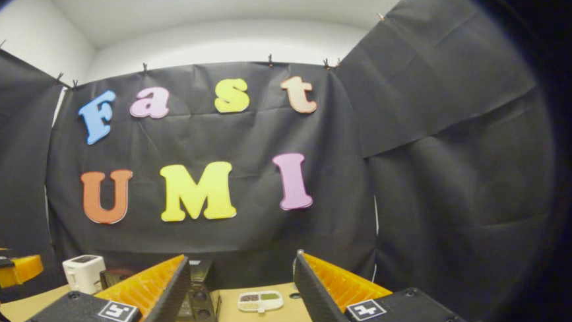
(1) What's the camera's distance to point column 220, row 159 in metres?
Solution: around 0.985 metres
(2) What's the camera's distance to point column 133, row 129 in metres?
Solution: around 0.911 metres
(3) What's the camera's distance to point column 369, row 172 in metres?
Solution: around 1.095 metres
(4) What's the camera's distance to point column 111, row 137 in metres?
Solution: around 0.849 metres
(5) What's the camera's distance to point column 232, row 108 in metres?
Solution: around 1.071 metres
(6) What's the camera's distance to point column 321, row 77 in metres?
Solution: around 1.270 metres
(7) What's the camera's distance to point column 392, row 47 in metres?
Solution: around 0.810 metres
